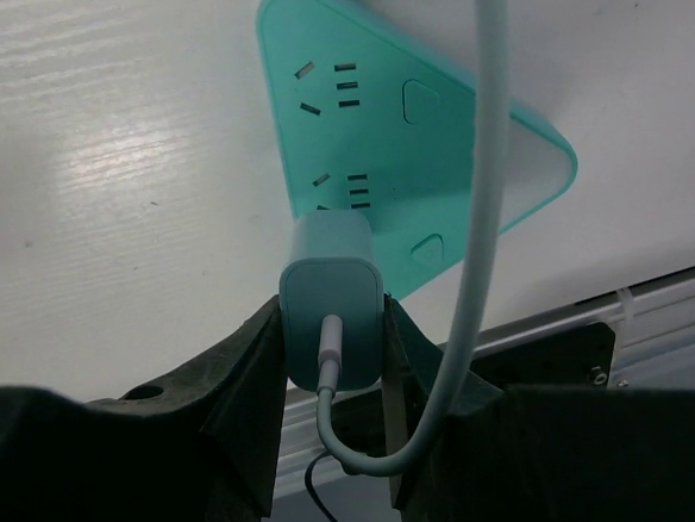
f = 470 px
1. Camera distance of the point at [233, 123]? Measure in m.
About 0.195 meters.
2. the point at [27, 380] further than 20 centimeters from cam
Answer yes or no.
Yes.
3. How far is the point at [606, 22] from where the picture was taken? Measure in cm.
About 20.3 centimeters.
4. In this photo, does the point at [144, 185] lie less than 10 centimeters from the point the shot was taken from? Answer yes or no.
No.
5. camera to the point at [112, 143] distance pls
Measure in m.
About 0.190 meters.
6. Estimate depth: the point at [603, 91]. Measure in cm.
About 22.1 centimeters.
